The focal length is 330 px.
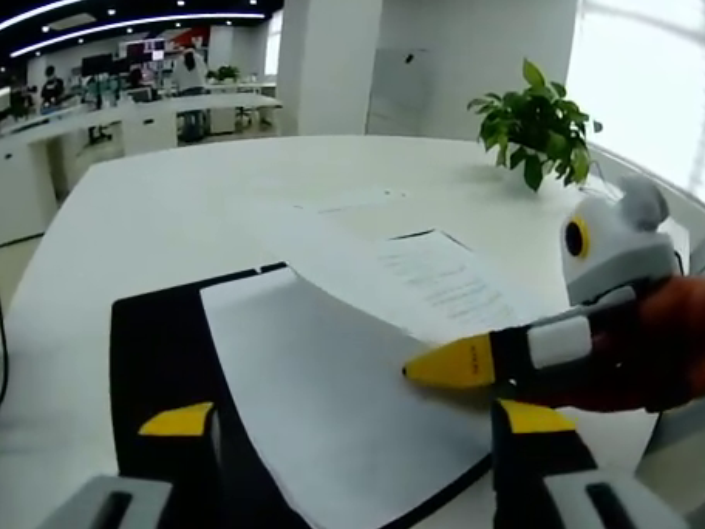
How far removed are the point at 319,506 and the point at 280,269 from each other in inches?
10.79

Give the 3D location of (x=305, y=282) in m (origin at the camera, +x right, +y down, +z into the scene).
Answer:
(-0.054, 0.020, 0.374)

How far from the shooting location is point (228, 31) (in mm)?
5486

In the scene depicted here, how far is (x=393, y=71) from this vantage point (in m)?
3.138

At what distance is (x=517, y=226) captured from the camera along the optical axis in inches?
24.01

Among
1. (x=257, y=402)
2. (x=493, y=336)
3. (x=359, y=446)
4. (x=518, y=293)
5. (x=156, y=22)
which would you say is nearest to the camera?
(x=493, y=336)

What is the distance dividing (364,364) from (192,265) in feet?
0.829

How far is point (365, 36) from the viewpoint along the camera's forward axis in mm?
2486

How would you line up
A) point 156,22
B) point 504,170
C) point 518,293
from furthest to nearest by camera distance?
point 156,22
point 504,170
point 518,293

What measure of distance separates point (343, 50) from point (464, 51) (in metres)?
1.115

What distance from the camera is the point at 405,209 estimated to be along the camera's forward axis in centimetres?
59.9

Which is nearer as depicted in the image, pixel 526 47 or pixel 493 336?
pixel 493 336

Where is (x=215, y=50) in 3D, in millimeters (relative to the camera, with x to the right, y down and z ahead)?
(-3043, -4713, 5605)

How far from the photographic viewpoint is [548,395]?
153 millimetres

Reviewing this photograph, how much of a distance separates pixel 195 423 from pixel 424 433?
19.0 cm

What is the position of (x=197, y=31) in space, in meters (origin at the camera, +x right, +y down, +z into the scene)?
(-3.382, -5.005, 5.116)

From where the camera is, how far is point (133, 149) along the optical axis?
69.06 inches

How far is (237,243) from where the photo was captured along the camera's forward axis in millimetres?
437

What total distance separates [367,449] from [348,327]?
13.0 cm

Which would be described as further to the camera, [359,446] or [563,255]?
[359,446]

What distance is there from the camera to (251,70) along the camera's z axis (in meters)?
6.286

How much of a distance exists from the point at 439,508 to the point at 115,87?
18.416 ft

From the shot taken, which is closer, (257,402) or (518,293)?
(257,402)
